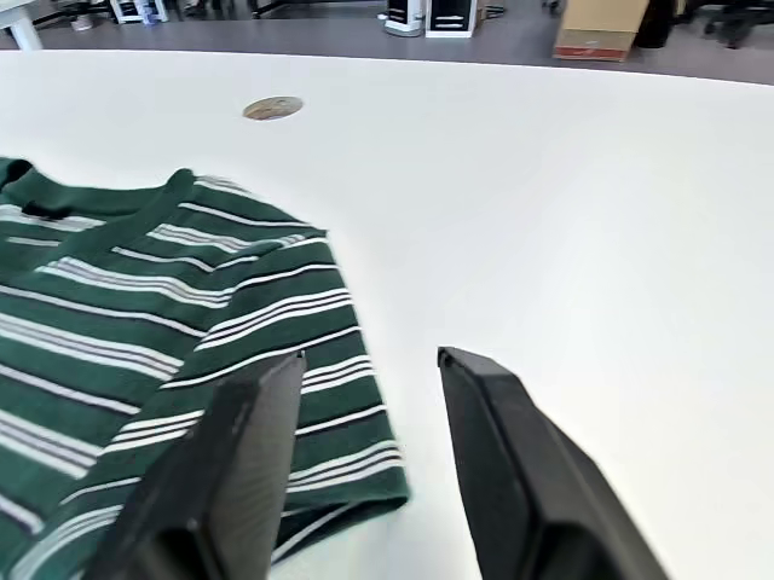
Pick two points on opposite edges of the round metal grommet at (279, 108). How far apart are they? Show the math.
Actual size ~ 5.2 cm
Edges: (244, 108), (300, 108)
Size in pixels = 300 - 244 = 56 px
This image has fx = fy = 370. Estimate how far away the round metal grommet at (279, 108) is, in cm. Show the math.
Depth = focal length * actual size / size in pixels = 370 * 5.2 / 56 = 34.4 cm
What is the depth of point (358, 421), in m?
0.142
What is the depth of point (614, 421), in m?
0.144
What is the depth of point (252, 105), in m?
0.337
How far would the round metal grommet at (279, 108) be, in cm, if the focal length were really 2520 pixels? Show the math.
Depth = focal length * actual size / size in pixels = 2520 * 5.2 / 56 = 234.0 cm
